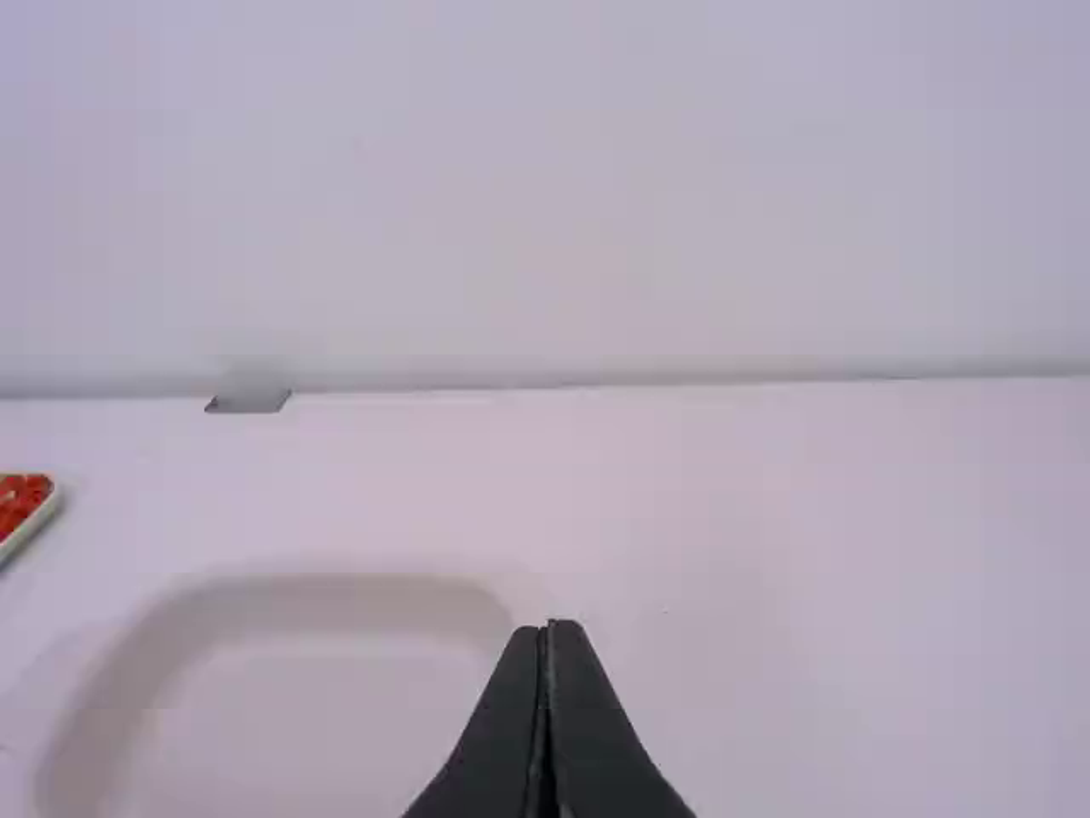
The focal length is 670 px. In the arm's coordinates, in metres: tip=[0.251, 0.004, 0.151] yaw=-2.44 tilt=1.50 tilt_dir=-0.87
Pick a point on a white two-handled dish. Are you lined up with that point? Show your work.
White two-handled dish: pixel (275, 684)
Where the gripper would land if lowered straight down: below the picture
Error right in the picture ≈ -0.135 m
Error up in the picture ≈ 0.145 m
Picture right, in the arm's axes = (cos(yaw), sin(yaw)) = (cos(-2.44), sin(-2.44)) = (-0.764, -0.645)
Picture up, in the arm's axes = (-sin(yaw), cos(yaw)) = (0.645, -0.764)
Move = error right · picture right + error up · picture up = -0.135 · (-0.764, -0.645) + 0.145 · (0.645, -0.764) = (0.197, -0.024) m
New position = tip + move = (0.251, 0.004) + (0.197, -0.024) = (0.448, -0.020) m
Length of the move = √(0.197² + (-0.024)²) = 0.198 m
Lined up (within 0.02 m)? 0.198 ≥ 0.02, so no
